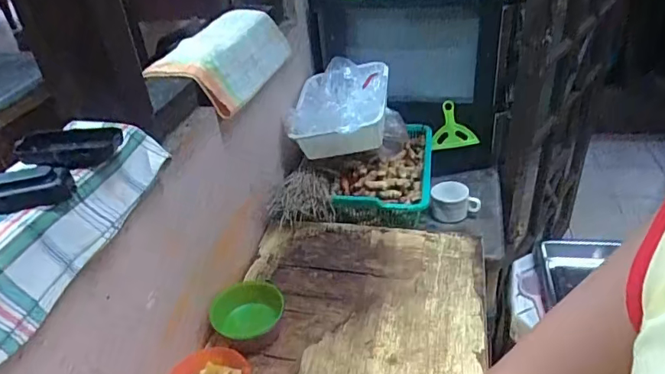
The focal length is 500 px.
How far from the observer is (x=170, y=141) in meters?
0.708

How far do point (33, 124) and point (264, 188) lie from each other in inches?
25.37

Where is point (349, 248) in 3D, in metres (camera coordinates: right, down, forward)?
(0.035, 0.124, 1.012)

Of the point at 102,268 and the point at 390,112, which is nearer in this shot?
the point at 102,268

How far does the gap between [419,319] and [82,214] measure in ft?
1.795

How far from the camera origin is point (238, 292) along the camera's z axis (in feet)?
2.780

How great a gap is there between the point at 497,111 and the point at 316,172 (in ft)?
1.865

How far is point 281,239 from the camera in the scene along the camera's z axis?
103.1 centimetres

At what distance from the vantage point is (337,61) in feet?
4.444

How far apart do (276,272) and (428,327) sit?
0.301 m

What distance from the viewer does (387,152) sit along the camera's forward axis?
121.8cm

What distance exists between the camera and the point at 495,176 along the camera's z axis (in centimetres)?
133.6

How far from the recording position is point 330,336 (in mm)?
829

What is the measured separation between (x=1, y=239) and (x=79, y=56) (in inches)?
10.92

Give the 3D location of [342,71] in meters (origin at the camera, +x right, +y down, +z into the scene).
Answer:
(0.027, -0.308, 1.337)

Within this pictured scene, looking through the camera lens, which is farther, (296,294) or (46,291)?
(296,294)

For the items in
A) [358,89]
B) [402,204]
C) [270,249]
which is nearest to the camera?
[270,249]

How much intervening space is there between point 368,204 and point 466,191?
24.9cm

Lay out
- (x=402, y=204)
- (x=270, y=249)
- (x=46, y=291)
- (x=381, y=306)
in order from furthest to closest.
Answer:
(x=402, y=204)
(x=270, y=249)
(x=381, y=306)
(x=46, y=291)

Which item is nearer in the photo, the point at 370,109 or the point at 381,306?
the point at 381,306

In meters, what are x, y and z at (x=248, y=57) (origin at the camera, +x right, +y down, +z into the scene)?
(-0.169, -0.261, 1.011)

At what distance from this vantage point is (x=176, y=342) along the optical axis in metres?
0.732

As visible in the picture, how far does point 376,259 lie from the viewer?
0.974 m
